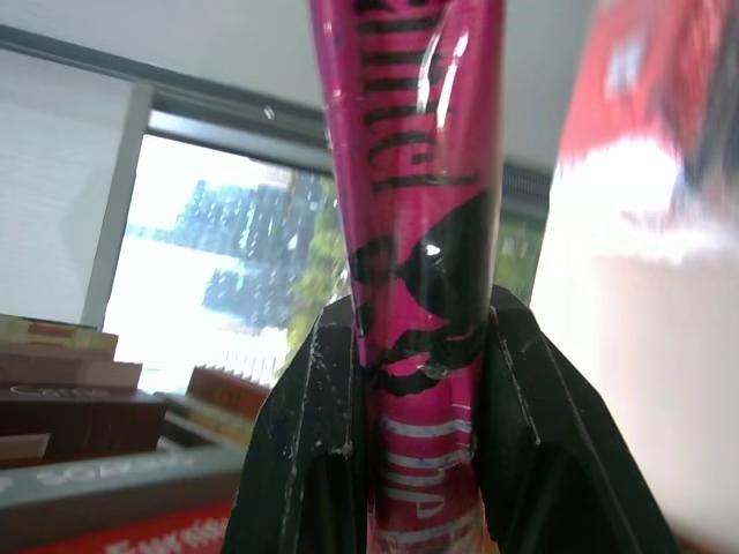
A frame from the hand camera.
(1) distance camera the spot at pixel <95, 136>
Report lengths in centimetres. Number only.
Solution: 88.4
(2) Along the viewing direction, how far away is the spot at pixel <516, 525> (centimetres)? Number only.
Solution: 6.0
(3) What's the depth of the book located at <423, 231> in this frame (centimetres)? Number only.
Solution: 6.0
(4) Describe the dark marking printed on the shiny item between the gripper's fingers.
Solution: A black illustration resembling sunglasses and lips
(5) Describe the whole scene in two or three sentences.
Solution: A dark gripper holds a glossy pink item with black artwork and lettering upright in the middle of the view. Behind it is a bright window with greenery outside, and stacked books or boxes sit at the lower left. A blurry red and white object fills part of the right side.
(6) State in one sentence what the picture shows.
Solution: A robot or hand-held gripper grasps a shiny pink item with black print in front of a window, with book-like objects stacked to the left.
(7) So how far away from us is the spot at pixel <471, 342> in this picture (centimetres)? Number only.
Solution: 6.4
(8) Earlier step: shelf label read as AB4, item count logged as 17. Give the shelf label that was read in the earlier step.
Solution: AB4
